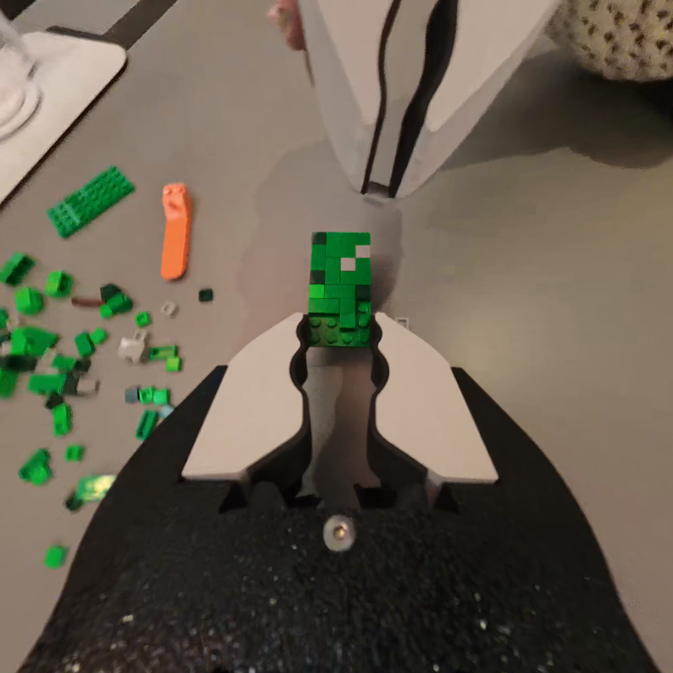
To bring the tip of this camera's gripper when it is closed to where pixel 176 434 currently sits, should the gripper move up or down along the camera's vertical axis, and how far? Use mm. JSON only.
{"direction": "down", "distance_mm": 34}

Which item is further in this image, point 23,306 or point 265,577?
point 23,306

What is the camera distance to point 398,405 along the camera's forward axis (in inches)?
3.13

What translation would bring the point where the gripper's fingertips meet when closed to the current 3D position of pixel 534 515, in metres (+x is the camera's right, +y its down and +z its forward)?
(0.038, 0.044, -0.088)

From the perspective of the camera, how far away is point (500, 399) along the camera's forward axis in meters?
0.144

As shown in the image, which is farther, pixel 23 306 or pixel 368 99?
pixel 23 306

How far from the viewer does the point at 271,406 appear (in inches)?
3.11

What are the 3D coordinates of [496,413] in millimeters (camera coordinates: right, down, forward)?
(44, 21, 77)

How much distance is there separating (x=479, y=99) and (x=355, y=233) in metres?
0.085

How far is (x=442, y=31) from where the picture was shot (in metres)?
0.071

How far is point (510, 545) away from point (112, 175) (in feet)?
1.045

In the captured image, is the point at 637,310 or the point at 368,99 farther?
the point at 637,310

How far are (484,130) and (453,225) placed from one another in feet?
0.274

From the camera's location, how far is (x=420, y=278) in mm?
169

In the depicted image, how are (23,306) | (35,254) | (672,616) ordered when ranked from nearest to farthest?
(672,616)
(23,306)
(35,254)

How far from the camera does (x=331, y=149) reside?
21.0 cm

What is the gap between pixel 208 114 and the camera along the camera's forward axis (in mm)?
238

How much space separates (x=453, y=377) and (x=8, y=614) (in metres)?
0.239

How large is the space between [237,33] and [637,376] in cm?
41.5

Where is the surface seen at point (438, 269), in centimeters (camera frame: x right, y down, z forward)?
(6.1, -4.1, 17.0)

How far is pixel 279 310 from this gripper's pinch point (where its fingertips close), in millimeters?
47

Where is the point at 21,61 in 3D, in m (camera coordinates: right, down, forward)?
(-0.315, -0.275, 0.283)

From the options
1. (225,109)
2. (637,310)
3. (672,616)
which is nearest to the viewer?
(672,616)

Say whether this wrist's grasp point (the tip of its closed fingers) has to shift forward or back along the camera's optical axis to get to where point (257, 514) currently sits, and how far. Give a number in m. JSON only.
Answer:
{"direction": "back", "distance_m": 0.092}

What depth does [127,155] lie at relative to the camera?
234mm

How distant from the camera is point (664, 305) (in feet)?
0.485

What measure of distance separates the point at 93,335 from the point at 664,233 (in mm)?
345
